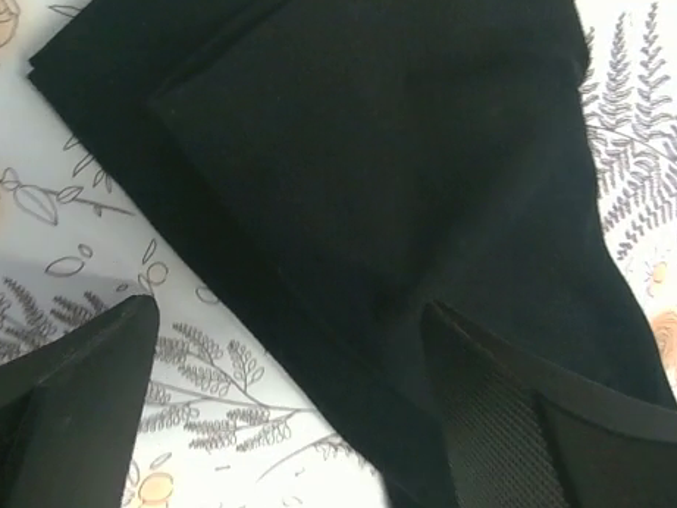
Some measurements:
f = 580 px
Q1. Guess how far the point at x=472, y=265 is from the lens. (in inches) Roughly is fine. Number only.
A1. 8

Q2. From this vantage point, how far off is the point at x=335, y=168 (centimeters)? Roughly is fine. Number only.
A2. 17

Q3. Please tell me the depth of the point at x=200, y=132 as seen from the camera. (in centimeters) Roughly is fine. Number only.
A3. 14

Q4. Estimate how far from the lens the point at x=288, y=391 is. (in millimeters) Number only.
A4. 185

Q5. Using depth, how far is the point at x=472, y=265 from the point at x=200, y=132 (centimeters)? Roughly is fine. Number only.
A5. 11

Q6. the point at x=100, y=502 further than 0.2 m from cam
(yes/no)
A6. No

